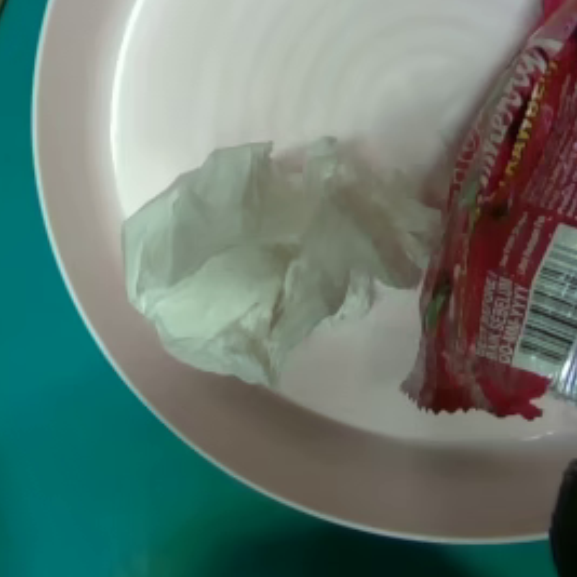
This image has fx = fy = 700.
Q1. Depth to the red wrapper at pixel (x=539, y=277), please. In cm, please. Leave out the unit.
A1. 14.8

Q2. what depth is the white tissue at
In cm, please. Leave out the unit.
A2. 14.3

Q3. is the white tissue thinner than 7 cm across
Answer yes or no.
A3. Yes

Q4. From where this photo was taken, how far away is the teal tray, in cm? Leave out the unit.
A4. 19.8

